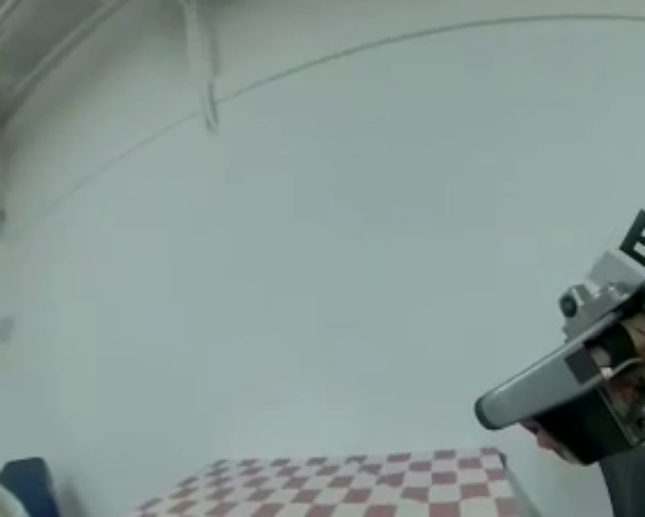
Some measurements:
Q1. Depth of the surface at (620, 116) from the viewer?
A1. 903 mm.

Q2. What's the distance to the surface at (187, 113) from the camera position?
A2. 1454 mm.

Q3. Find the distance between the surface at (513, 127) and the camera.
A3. 1007 mm.

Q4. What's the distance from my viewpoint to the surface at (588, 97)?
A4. 947 mm.

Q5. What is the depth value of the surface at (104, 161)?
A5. 1612 mm.

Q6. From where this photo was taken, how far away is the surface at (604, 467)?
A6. 568 mm.

